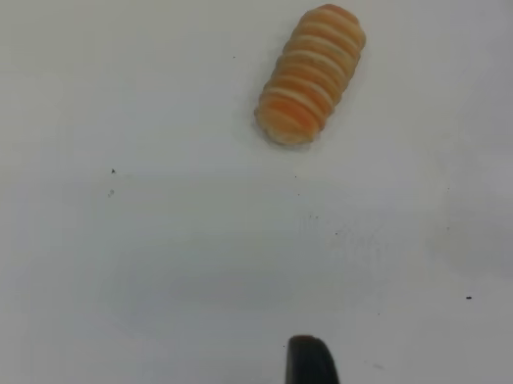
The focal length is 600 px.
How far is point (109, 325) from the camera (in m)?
0.449
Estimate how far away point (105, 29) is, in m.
0.578
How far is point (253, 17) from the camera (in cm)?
58.2
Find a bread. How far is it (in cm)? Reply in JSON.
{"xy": [315, 66], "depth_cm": 50.4}
